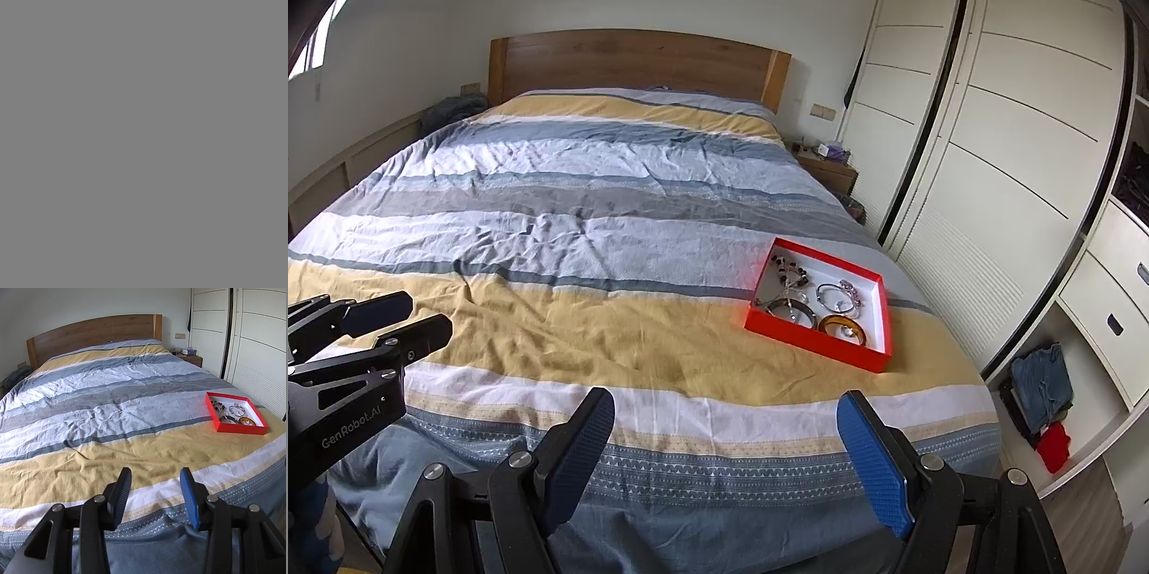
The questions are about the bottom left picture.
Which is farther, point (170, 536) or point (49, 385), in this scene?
point (49, 385)

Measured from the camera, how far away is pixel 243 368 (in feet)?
3.685

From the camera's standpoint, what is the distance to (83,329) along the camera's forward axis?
54.18 inches

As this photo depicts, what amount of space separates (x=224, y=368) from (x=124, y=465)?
1678mm

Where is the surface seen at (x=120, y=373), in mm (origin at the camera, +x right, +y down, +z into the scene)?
(-144, -351, 852)

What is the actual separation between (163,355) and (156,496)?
137.6 centimetres

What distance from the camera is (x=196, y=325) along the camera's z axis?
1.569 meters

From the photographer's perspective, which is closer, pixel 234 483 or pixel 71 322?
pixel 234 483

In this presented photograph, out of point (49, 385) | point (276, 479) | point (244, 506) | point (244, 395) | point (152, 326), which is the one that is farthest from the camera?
point (152, 326)

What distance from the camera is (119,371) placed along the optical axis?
909mm

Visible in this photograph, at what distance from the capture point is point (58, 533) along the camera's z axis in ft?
0.161

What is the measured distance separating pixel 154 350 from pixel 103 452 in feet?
4.603

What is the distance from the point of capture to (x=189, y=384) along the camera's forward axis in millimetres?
685

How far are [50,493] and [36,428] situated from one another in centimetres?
31.4

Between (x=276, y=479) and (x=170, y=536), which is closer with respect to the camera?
(x=170, y=536)

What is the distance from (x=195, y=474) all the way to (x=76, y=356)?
5.016ft

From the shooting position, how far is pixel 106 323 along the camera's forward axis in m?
1.416

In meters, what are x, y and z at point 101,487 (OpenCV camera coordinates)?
(-0.090, 0.117, 0.282)

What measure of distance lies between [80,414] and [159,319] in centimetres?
179.9

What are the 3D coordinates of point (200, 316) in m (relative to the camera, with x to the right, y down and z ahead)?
(0.735, -1.592, 1.431)

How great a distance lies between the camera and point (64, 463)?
32.5cm

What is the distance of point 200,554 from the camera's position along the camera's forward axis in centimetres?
16.4

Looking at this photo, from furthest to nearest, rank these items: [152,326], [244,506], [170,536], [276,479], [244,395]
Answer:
[152,326], [244,395], [276,479], [244,506], [170,536]
